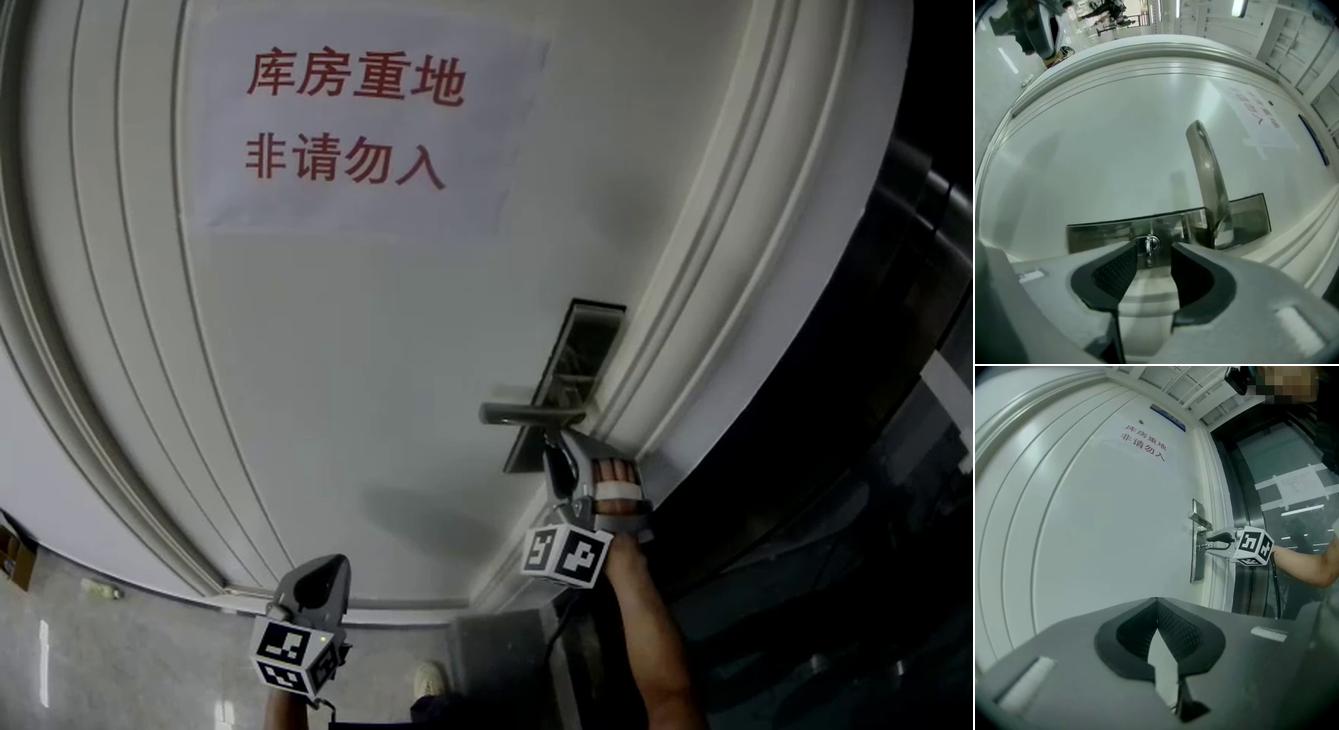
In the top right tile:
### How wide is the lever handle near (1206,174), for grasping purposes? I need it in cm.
2.3

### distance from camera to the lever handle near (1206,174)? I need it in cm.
9.6

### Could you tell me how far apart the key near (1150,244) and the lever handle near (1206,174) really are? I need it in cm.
10.2

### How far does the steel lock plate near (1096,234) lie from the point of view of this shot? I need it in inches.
5.3

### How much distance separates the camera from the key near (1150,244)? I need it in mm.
125

